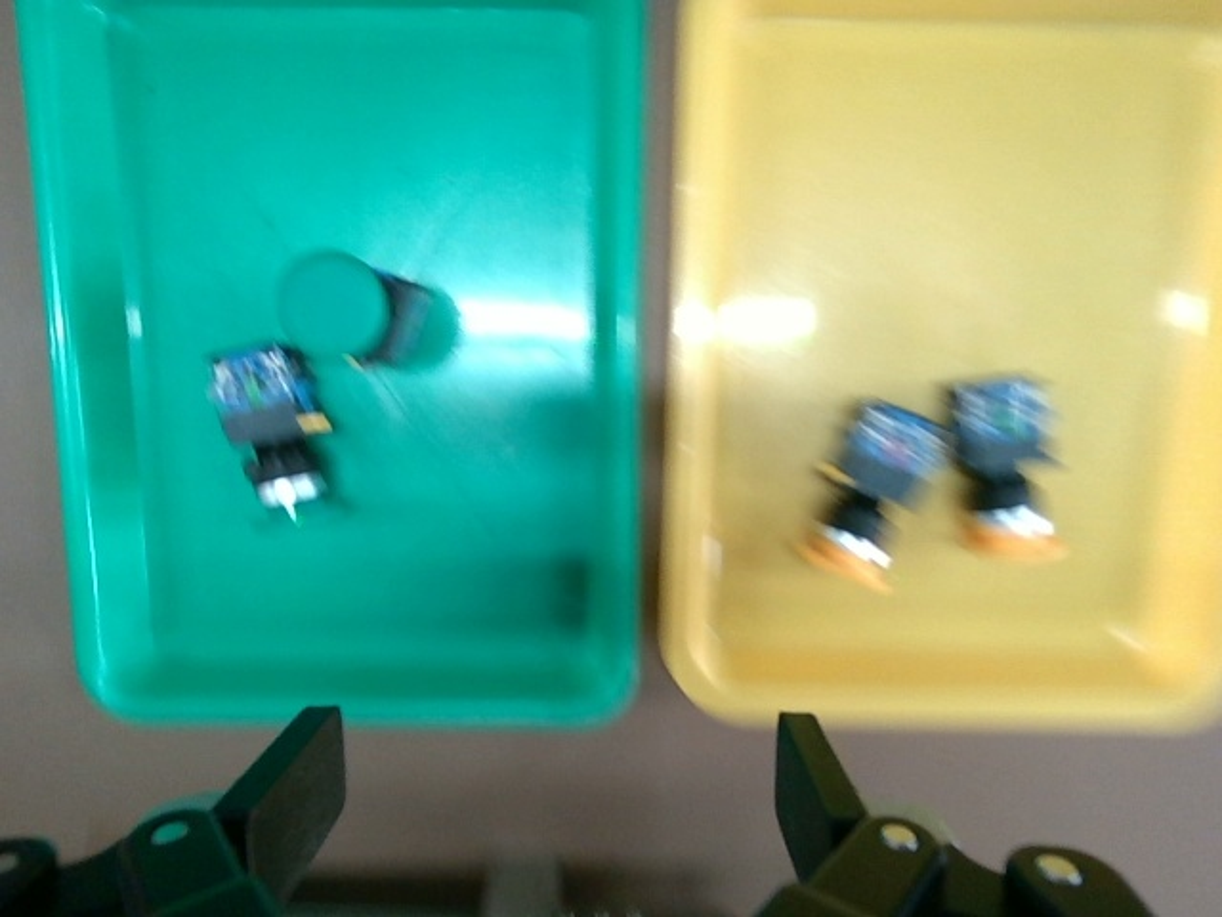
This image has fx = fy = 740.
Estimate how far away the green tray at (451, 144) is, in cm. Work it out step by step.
True size ≈ 24.8 cm
Edge pixels: (54, 362), (634, 362)
Apparent size = 634 − 54 = 580 px
Distance = focal length × true size ÷ apparent size = 740 × 24.8 ÷ 580 = 31.6 cm
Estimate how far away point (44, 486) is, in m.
0.343
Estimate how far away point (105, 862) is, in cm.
10.2
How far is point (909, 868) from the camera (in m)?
0.097
